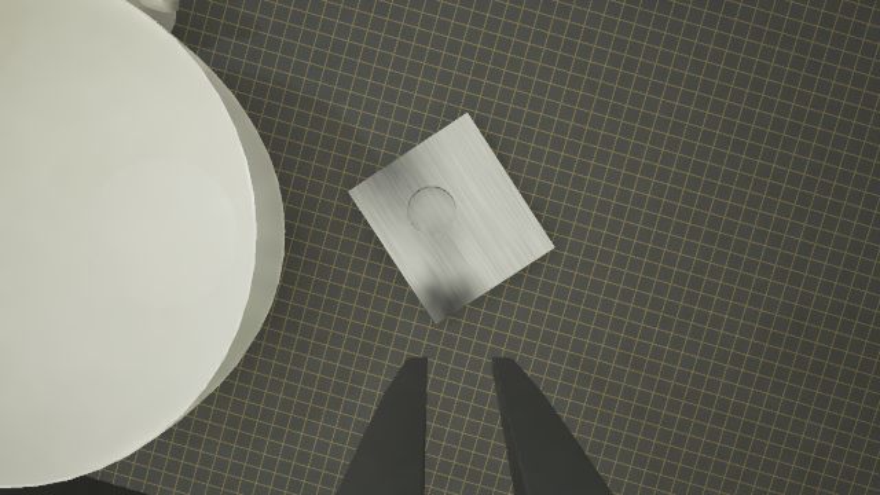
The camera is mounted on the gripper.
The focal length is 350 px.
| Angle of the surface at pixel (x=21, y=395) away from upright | 28 deg |
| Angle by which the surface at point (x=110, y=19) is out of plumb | 14 deg |
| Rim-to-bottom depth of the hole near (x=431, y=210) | 0.8 centimetres |
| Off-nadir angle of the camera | 1 deg |
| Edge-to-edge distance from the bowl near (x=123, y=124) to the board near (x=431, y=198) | 4.9 centimetres |
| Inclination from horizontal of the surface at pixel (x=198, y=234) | 0 deg |
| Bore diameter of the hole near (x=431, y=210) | 3.6 centimetres |
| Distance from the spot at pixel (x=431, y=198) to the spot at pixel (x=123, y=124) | 23.6 centimetres |
